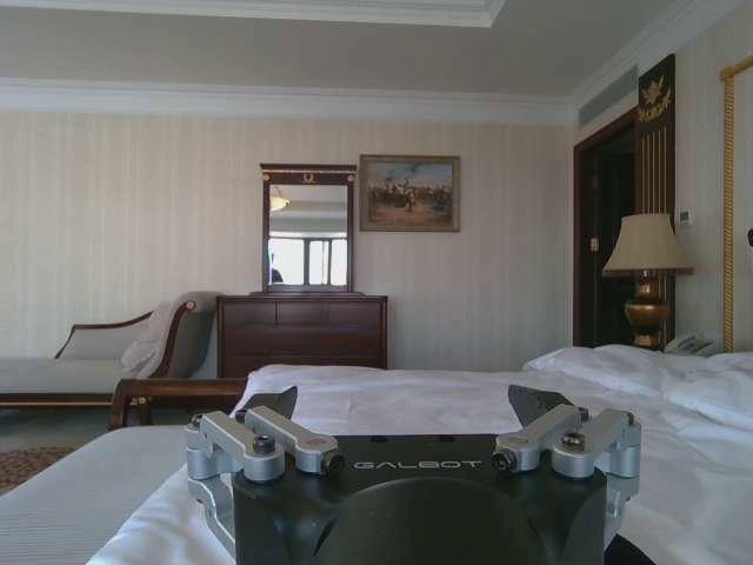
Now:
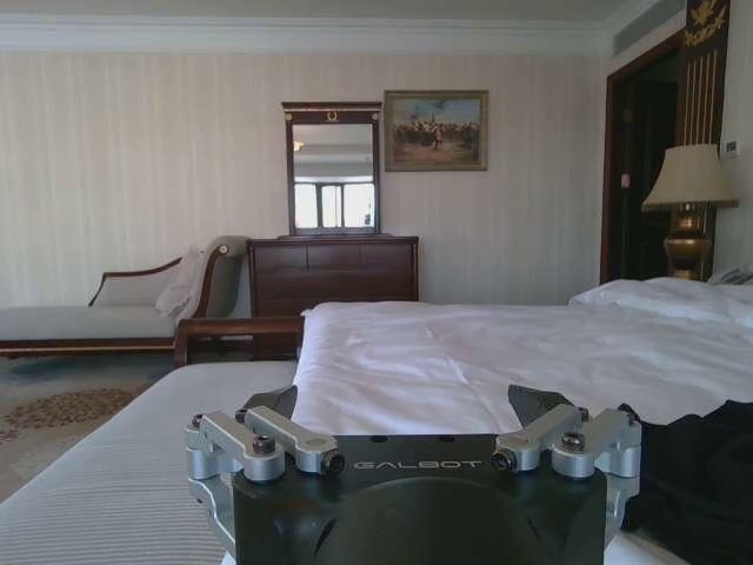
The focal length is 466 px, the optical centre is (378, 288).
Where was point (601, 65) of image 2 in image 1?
[568, 135]
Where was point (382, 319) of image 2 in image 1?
[313, 386]
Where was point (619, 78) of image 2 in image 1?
[584, 148]
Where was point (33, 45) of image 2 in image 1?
[25, 106]
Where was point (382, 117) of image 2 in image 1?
[358, 179]
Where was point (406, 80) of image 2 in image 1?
[381, 145]
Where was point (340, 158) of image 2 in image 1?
[315, 217]
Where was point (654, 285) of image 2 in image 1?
[602, 353]
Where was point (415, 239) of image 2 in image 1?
[385, 298]
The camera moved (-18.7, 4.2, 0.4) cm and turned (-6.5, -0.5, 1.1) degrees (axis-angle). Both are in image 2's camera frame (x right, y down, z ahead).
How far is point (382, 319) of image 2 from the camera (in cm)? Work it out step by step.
Match in image 1: (313, 386)
Lens distortion: small
Without the rotation = (313, 386) rotated by (6.5, 0.5, -1.1) degrees = (320, 333)
Shift in x = 320 - 382 = -62 px
Pixels from centre = 320 - 378 = -58 px
Depth = (focal length * move right - pixels from centre * move ahead) / shift = (466 * (-18.7) - (-58) * 0.4) / (-62) = (-8714.2 - (-23.2)) / (-62) = -8691 / (-62) = 140.2 cm
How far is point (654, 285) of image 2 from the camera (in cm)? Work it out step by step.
Match in image 1: (602, 353)
Lens distortion: small
Without the rotation = (602, 353) rotated by (6.5, 0.5, -1.1) degrees = (606, 296)
Shift in x = 606 - 654 = -48 px
Pixels from centre = 606 - 378 = 228 px
Depth = (focal length * move right - pixels from centre * move ahead) / shift = (466 * (-18.7) - 228 * 0.4) / (-48) = (-8714.2 - 91.2) / (-48) = -8805.4 / (-48) = 183.4 cm
